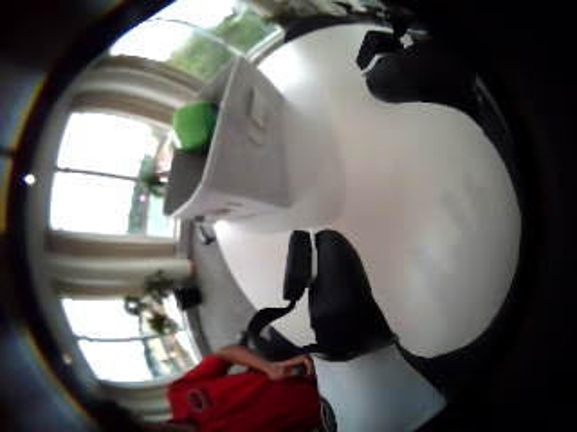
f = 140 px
nearer to lens (the point at (184, 279) / the point at (372, 168)) ... The point at (372, 168).
closer to viewer the point at (309, 116) vs the point at (211, 128) ... The point at (309, 116).
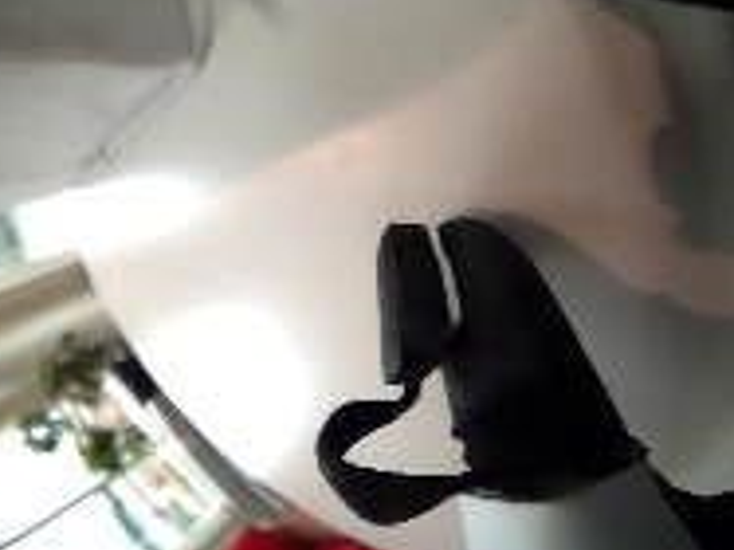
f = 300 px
nearer to lens (the point at (119, 9) / the point at (335, 276)) ... The point at (119, 9).
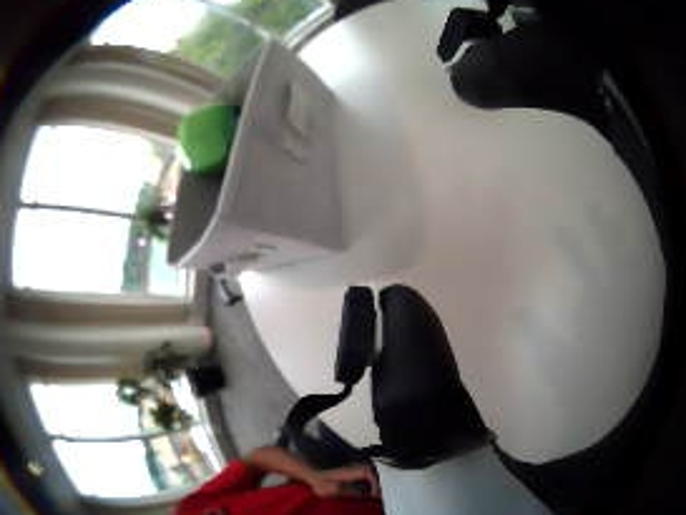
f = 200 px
nearer to lens (the point at (214, 116) / the point at (229, 212)) ... The point at (229, 212).
